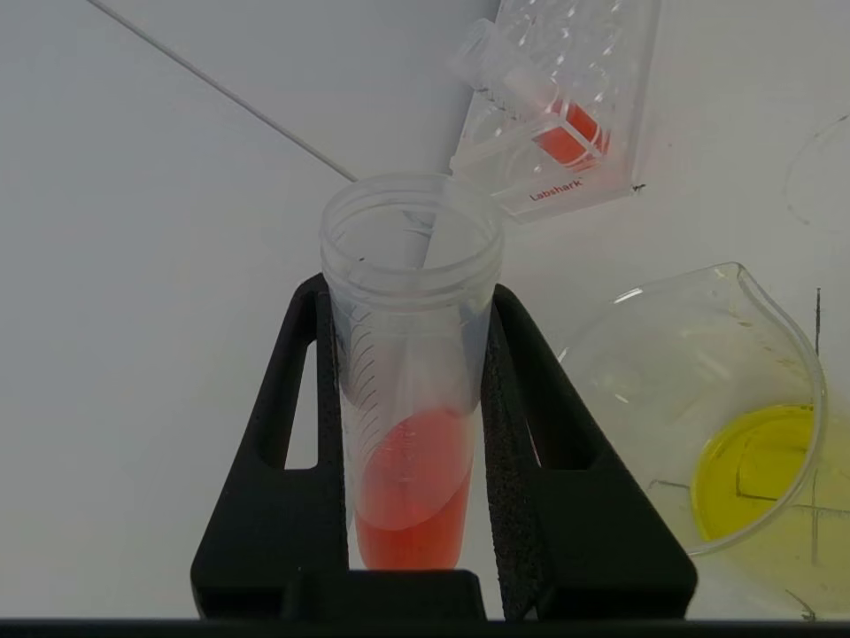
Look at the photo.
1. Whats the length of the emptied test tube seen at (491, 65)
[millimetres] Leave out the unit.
99
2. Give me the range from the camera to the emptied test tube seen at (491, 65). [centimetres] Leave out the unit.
29.5
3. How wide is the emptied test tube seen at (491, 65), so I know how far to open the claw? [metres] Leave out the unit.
0.028
